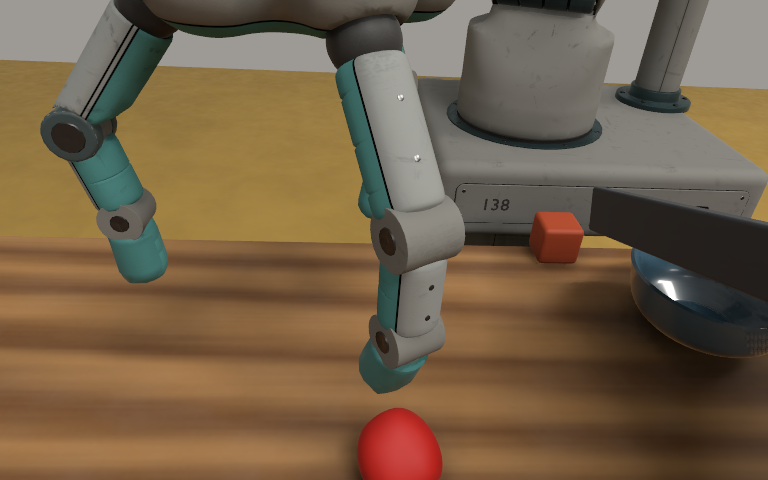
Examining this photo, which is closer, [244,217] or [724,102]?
[244,217]

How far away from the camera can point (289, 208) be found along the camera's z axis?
2.235 meters

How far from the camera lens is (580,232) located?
46.7 cm

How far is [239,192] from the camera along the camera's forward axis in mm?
2327

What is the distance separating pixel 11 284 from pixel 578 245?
455mm

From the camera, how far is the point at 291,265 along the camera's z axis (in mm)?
464

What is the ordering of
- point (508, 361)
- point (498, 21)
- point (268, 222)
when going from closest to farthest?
point (508, 361), point (498, 21), point (268, 222)

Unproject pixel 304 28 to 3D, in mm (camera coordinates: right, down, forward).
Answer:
(-24, -65, 169)

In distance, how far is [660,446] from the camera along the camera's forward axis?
0.329 metres

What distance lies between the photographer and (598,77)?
55.2 cm

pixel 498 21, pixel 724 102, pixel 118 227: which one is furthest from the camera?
pixel 724 102

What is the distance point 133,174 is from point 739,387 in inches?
15.47

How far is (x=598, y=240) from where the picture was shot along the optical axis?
214.7 centimetres

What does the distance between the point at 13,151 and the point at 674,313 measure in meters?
2.925

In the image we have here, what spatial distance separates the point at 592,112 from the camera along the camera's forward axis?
0.574 metres

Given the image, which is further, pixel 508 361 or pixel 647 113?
pixel 647 113

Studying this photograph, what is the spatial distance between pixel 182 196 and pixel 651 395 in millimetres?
2177

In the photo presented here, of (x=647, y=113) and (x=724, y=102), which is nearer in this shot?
(x=647, y=113)

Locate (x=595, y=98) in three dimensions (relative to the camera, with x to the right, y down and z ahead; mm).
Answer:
(217, -145, 568)

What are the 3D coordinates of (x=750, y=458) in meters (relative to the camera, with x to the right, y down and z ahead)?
(0.215, 0.128, 0.325)

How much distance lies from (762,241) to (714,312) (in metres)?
0.240

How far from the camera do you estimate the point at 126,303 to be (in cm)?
41.3

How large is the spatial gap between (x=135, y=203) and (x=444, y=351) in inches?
9.03
